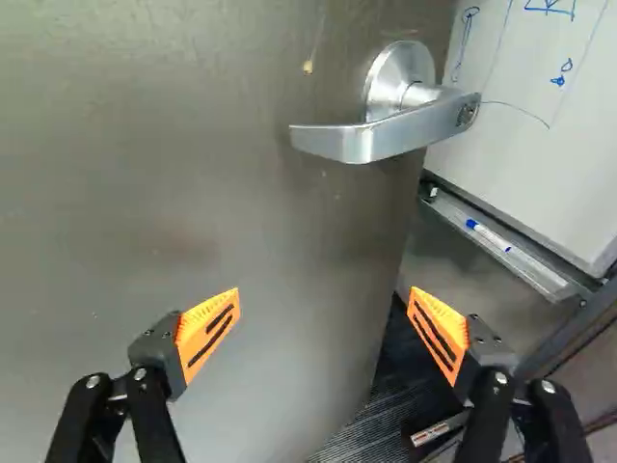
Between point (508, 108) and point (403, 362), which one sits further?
point (403, 362)

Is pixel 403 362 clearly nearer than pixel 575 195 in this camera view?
No

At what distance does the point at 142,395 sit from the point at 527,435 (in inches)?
6.62

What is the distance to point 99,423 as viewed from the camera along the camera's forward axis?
95mm

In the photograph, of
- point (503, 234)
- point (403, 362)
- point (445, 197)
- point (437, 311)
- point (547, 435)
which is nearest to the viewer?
point (547, 435)

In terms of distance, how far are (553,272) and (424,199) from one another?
0.360 metres

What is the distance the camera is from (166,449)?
0.076 m

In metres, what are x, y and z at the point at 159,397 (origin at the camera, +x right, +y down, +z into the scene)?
(-0.065, 0.065, 0.093)

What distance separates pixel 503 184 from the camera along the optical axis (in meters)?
0.529

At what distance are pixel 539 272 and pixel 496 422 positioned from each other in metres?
0.531

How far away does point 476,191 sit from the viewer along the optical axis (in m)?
0.601

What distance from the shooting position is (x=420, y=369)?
0.971 m

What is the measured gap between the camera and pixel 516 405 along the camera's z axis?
0.329 feet

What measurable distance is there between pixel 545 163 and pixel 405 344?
0.880 metres

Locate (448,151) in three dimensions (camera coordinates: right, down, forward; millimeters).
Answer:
(371, -251, 647)

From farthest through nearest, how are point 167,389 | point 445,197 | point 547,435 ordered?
point 445,197 > point 167,389 > point 547,435

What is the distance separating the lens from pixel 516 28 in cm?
40.6

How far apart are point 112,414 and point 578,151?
0.654m

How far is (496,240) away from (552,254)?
3.92 inches

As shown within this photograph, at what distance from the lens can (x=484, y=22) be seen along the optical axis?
45.4 cm

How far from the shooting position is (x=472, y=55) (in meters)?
0.499

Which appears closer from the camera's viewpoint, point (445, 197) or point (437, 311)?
point (437, 311)

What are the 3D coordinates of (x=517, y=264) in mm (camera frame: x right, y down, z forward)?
(423, 51, 482)
